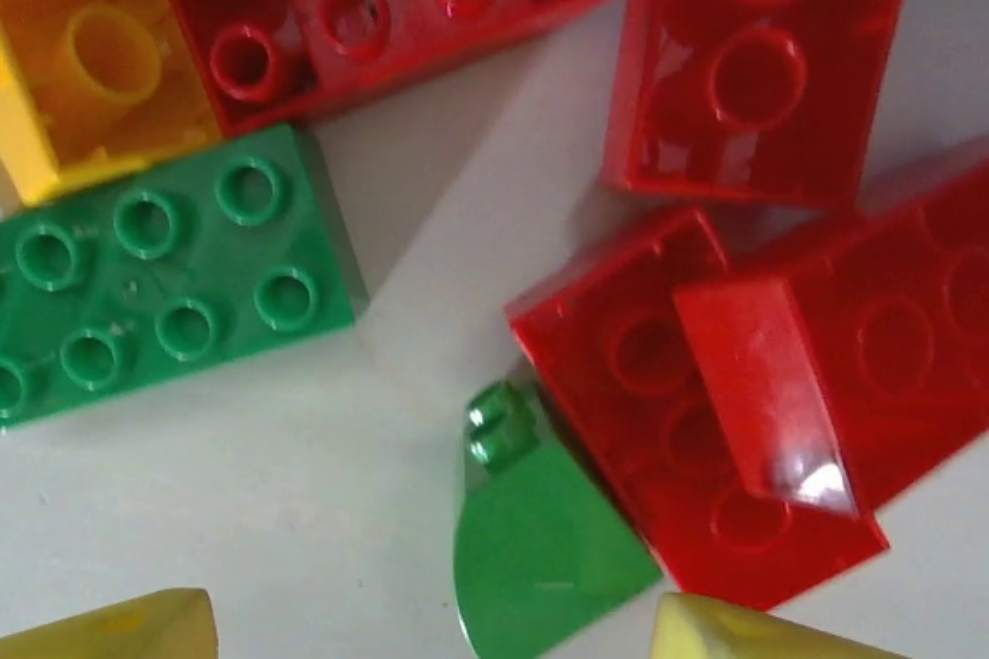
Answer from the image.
Using the gripper's own axes, the move from the fingertips to the red lego at column 753, row 60 is 42 mm to the right, 69 mm up and 32 mm forward.
The lateral shift required before the jaws line up with the green brick at column 187, row 266 is 37 mm to the left.
Aligning the fingers with the green brick at column 187, row 266, as seen in the wrist camera, takes a vertical move of 41 mm up.
